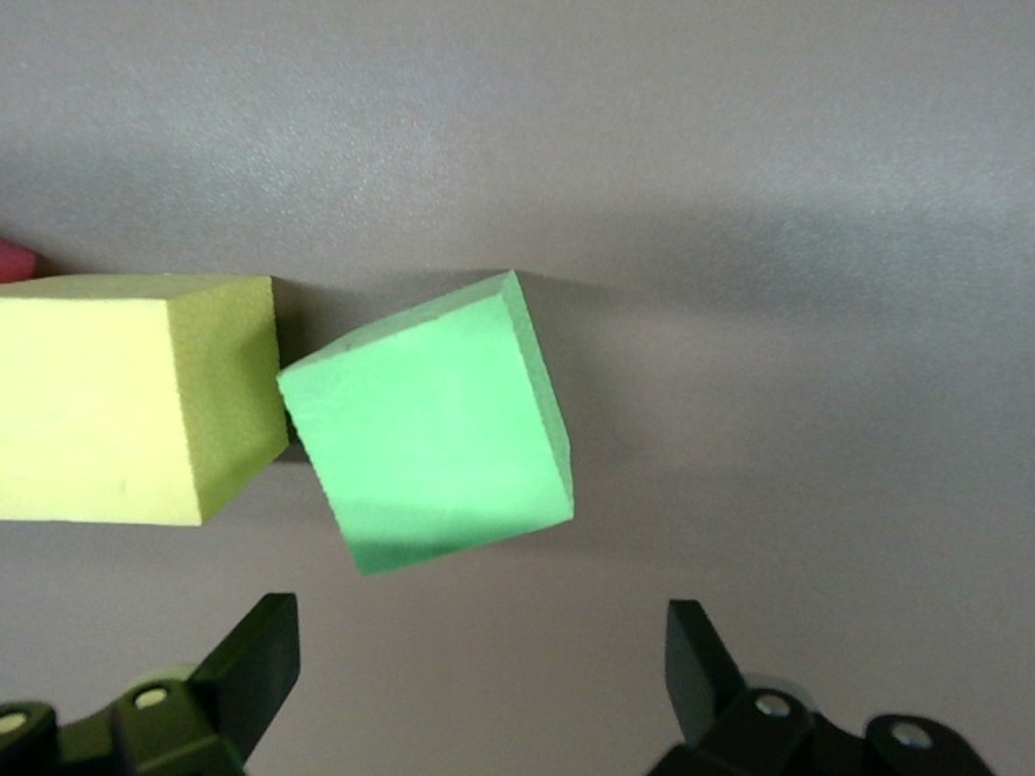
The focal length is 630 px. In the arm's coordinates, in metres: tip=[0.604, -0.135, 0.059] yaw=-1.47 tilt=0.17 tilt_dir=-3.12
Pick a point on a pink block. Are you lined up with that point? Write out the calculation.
Pink block: pixel (16, 259)
Spot straight below the gripper: (496, 520)
Offset right in the image ≈ -0.149 m
Offset up in the image ≈ 0.096 m
Image right, in the arm's axes = (cos(yaw), sin(yaw)) = (cos(-1.47), sin(-1.47)) = (0.101, -0.995)
Image up, in the arm's axes = (-sin(yaw), cos(yaw)) = (0.995, 0.101)
Move = offset right × image right + offset up × image up = -0.149 × (0.101, -0.995) + 0.096 × (0.995, 0.101) = (0.080, 0.158) m
Target = tip + move = (0.604, -0.135) + (0.080, 0.158) = (0.684, 0.023) m
Distance to move = √(0.080² + 0.158²) = 0.177 m
Lined up (within 0.02 m)? 0.177 ≥ 0.02, so no
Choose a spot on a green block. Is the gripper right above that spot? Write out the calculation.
Green block: pixel (426, 413)
Spot straight below the gripper: (496, 520)
Offset right in the image ≈ -0.013 m
Offset up in the image ≈ 0.060 m
Image right, in the arm's axes = (cos(yaw), sin(yaw)) = (cos(-1.47), sin(-1.47)) = (0.101, -0.995)
Image up, in the arm's axes = (-sin(yaw), cos(yaw)) = (0.995, 0.101)
Move = offset right × image right + offset up × image up = -0.013 × (0.101, -0.995) + 0.060 × (0.995, 0.101) = (0.058, 0.019) m
Target = tip + move = (0.604, -0.135) + (0.058, 0.019) = (0.662, -0.116) m
Distance to move = √(0.058² + 0.019²) = 0.061 m
Lined up (within 0.02 m)? 0.061 ≥ 0.02, so no
